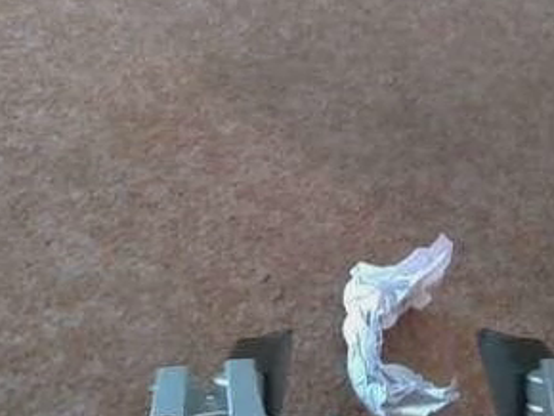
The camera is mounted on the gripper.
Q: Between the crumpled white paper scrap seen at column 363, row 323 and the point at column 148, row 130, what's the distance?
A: About 12.6 cm
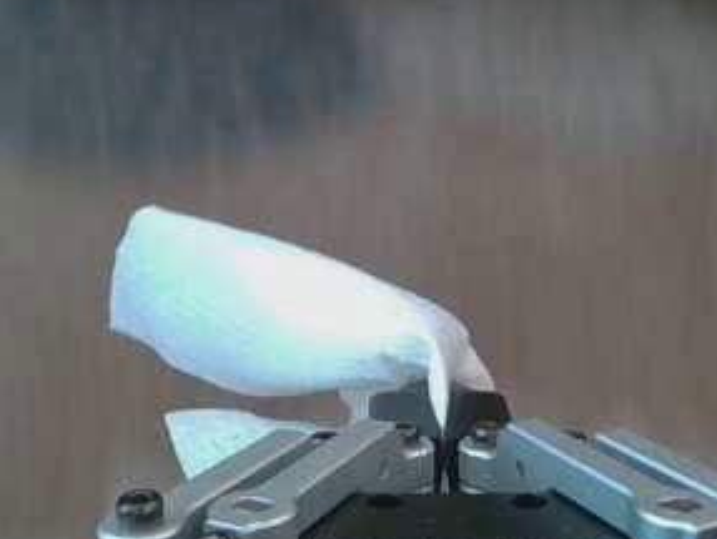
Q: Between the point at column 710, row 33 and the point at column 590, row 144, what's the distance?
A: About 23.7 cm
